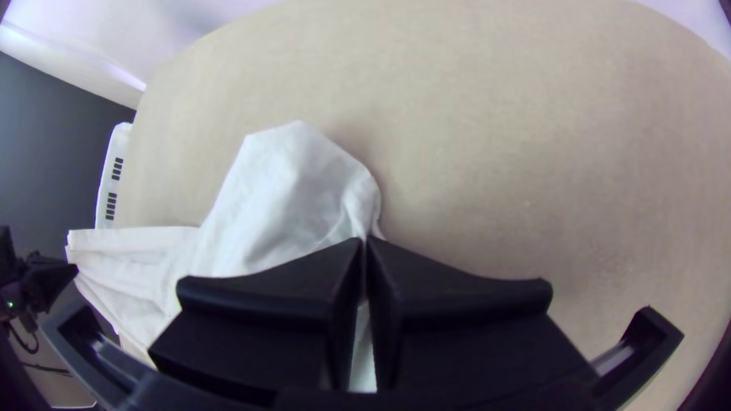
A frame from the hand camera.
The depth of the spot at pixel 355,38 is 6.0 in.
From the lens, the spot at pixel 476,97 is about 4.5 in away.
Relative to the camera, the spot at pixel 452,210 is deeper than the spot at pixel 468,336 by 2.9 in.
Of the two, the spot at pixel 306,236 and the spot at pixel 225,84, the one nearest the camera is the spot at pixel 306,236.
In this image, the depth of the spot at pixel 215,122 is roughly 7.9 in.
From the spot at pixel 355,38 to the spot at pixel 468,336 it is 6.5 in.
